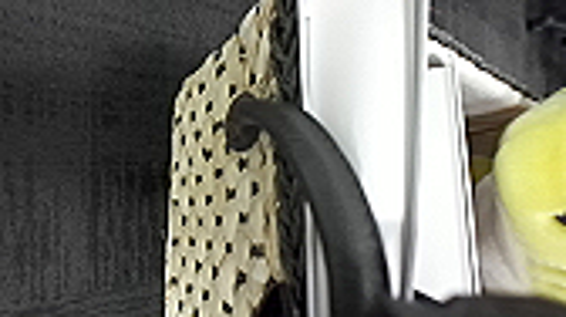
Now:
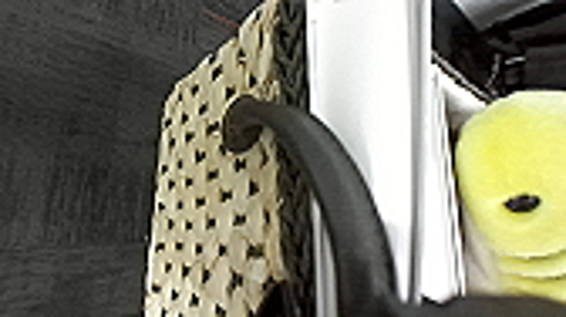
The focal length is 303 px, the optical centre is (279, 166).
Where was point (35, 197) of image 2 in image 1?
[73, 225]
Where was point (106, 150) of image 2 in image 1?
[158, 142]
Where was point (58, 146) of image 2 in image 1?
[93, 145]
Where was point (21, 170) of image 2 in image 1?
[46, 188]
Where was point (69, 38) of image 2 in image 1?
out of view
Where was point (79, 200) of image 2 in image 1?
[133, 220]
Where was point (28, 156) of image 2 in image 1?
[52, 166]
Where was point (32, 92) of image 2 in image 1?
[40, 67]
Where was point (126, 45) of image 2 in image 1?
out of view
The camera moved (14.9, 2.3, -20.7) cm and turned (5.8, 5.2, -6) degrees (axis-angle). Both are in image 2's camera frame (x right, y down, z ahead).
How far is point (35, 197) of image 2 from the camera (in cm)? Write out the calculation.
Match in image 1: (73, 225)
Lens distortion: small
Without the rotation = (73, 225) rotated by (-5.8, -5.2, 6) degrees = (17, 237)
Parallax in y = 237 - 197 = 40 px
Pixels from centre = 237 - 166 = 71 px
Depth = (focal length * move down - pixels from centre * move ahead) / parallax = (303 * 2.3 - 71 * (-20.7)) / 40 = (696.9 - (-1469.7)) / 40 = 2166.6 / 40 = 54.2 cm
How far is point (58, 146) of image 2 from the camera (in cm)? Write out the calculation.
Match in image 1: (93, 145)
Lens distortion: small
Without the rotation = (93, 145) rotated by (-5.8, -5.2, 6) degrees = (56, 153)
Parallax in y = 153 - 146 = 7 px, too small to triangulate
Depth by eye ≈ 56.1 cm
